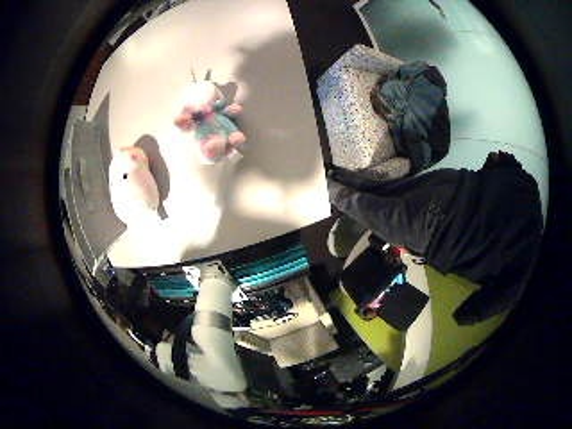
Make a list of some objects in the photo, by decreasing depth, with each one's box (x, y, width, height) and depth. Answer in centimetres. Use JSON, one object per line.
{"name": "speckled white box", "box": [316, 45, 93, 134], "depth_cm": 75.0}
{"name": "white plush toy", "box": [175, 79, 72, 85], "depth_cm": 16.2}

